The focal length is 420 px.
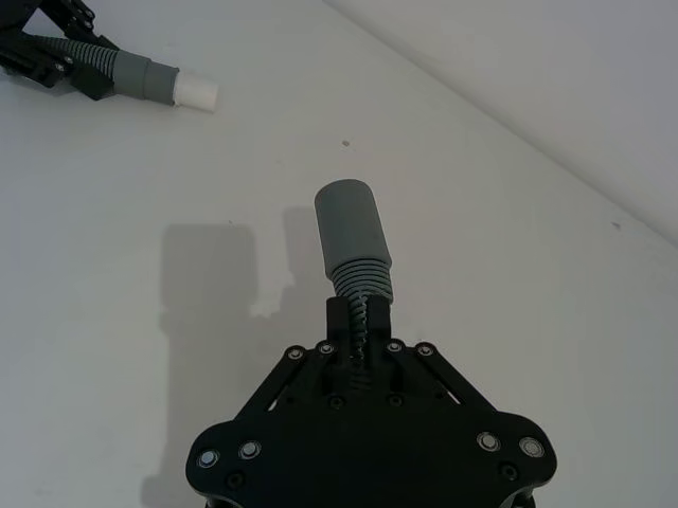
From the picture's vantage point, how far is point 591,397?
0.295 metres

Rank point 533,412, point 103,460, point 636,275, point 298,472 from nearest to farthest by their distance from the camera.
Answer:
point 298,472
point 103,460
point 533,412
point 636,275

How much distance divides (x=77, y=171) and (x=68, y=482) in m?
0.180

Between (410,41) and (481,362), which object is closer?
(481,362)

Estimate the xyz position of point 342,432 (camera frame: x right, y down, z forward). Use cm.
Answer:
(0.0, 4.8, 11.2)

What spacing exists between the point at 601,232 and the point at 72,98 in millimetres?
444

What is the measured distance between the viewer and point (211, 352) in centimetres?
23.7

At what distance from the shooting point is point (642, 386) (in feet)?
1.026

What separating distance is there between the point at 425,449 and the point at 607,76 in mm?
382

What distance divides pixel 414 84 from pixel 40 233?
33.3cm

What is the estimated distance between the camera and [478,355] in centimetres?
28.4

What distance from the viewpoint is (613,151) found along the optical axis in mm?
392

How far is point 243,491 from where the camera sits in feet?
0.322

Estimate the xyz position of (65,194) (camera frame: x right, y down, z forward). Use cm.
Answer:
(-17.2, -3.7, 25.7)

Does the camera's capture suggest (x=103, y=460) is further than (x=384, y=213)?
No

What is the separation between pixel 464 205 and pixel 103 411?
0.942 feet

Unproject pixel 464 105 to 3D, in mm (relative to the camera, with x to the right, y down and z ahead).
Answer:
(122, -147, 408)

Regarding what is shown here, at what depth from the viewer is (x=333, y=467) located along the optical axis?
0.339ft

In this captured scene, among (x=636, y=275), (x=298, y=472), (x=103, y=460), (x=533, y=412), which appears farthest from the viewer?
(x=636, y=275)

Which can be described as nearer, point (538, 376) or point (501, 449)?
point (501, 449)

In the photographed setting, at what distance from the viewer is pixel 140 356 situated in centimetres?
22.6

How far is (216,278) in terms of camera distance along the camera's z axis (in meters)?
0.258

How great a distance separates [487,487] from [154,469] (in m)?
0.173
